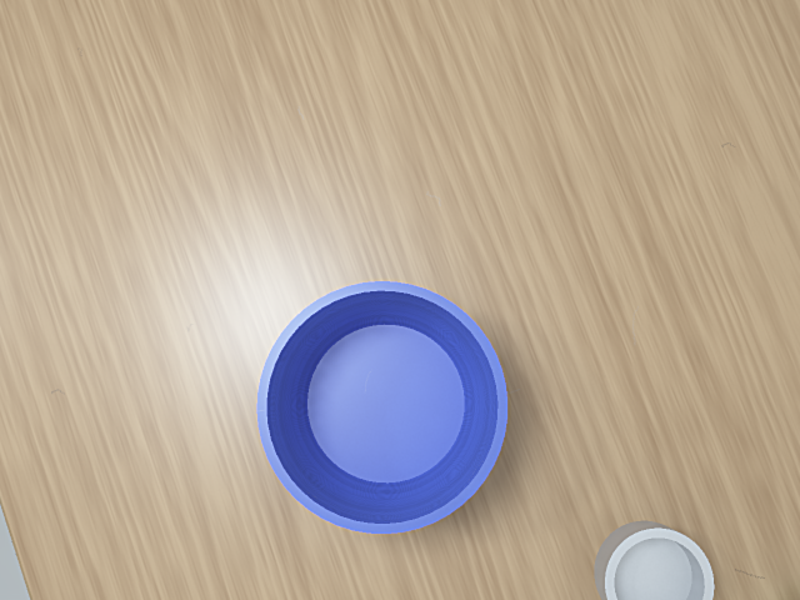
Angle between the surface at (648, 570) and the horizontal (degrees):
0
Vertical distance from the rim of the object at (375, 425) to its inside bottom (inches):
2
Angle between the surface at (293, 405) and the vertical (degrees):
13
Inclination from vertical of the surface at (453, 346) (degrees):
15
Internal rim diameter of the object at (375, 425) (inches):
3
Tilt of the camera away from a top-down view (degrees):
6
